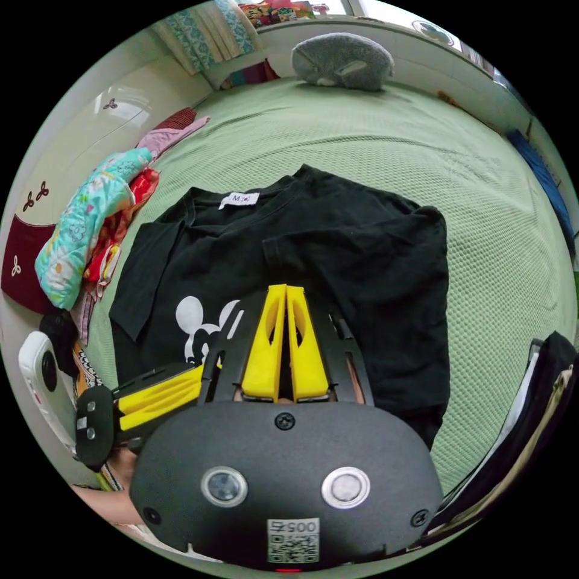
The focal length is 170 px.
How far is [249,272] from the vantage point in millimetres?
177

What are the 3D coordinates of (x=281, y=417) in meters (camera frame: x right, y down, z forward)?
(-0.003, 0.041, 0.047)

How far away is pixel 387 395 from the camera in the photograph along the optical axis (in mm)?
122

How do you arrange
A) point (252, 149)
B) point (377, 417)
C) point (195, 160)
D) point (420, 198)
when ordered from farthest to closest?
point (195, 160)
point (252, 149)
point (420, 198)
point (377, 417)

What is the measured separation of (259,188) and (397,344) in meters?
0.248

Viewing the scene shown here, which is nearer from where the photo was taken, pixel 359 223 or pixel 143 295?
pixel 359 223

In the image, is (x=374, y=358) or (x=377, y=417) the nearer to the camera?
(x=377, y=417)

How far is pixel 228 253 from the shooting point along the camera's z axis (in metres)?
0.186

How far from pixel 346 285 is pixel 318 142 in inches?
10.22

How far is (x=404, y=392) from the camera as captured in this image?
0.117 meters

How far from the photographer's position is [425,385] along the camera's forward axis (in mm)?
111

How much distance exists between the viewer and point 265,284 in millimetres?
171

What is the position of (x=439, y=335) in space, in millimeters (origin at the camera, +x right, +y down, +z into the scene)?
(139, 39, 117)

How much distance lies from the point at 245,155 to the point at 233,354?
1.096 feet

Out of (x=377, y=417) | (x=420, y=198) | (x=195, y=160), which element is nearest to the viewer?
(x=377, y=417)

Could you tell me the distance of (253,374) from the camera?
0.210 feet

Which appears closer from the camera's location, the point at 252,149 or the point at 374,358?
the point at 374,358

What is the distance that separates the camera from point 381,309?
138 millimetres

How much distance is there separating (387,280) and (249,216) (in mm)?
169

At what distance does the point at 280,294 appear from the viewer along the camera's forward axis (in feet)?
0.355

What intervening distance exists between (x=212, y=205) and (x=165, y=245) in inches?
3.94

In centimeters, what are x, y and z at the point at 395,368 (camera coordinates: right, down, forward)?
(9.6, 6.8, 12.7)

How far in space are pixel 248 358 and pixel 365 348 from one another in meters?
0.112
